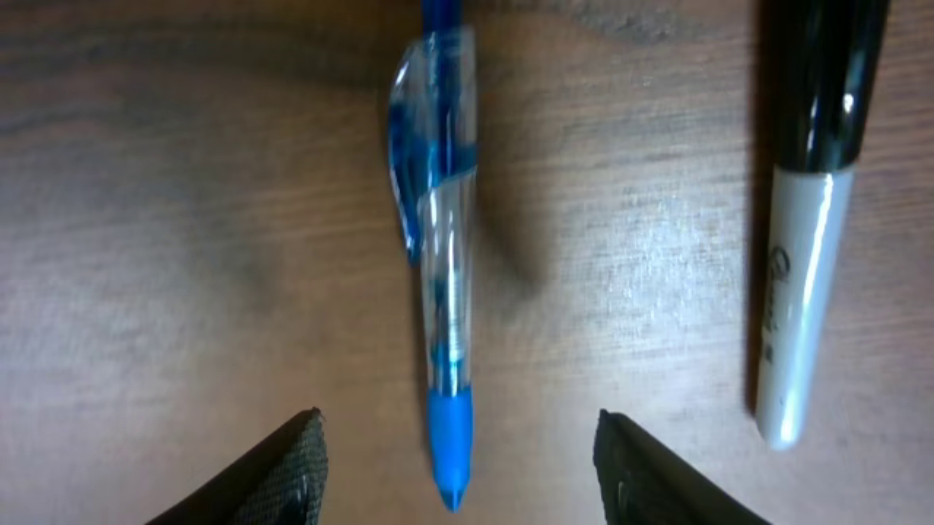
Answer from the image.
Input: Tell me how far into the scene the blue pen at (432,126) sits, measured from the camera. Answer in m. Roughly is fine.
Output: 0.08 m
